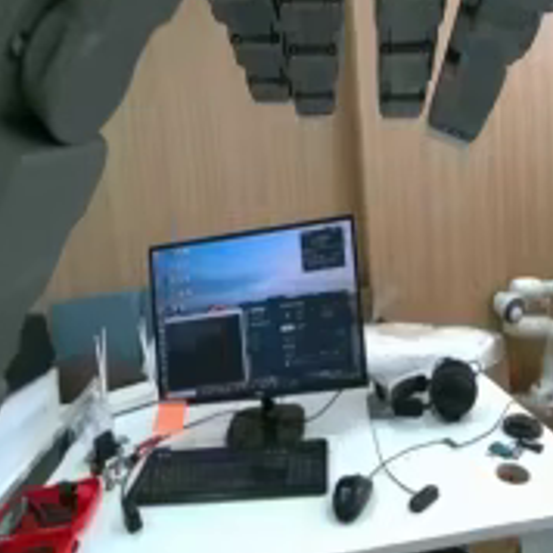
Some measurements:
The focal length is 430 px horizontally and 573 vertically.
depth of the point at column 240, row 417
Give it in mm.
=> Approximately 1182 millimetres.
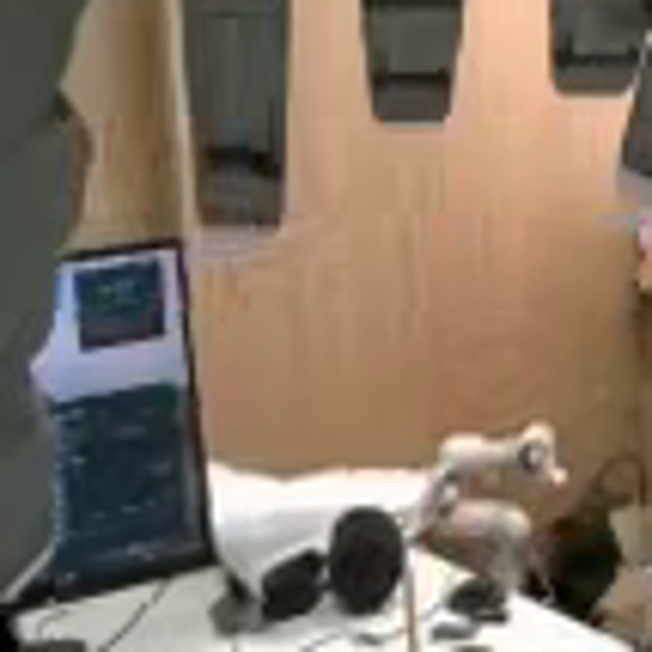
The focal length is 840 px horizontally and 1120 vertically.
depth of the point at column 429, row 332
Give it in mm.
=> Approximately 3030 millimetres.
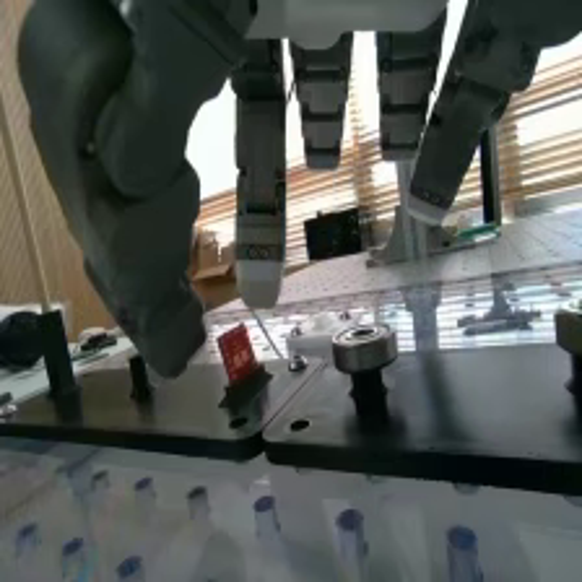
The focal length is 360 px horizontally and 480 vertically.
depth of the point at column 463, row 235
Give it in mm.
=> Approximately 496 millimetres.
